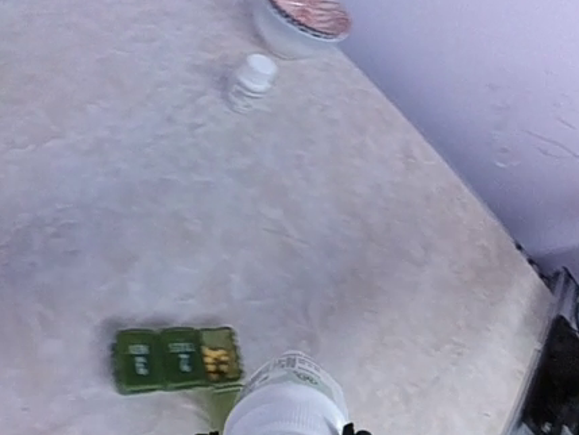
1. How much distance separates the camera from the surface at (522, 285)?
23.0 inches
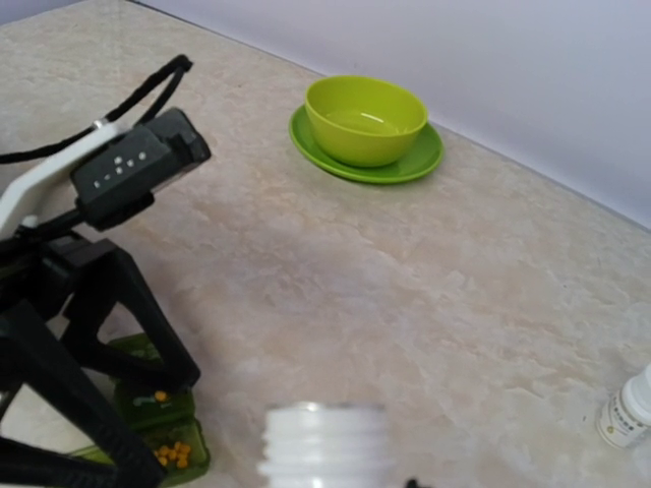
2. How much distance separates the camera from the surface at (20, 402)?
10.6 inches
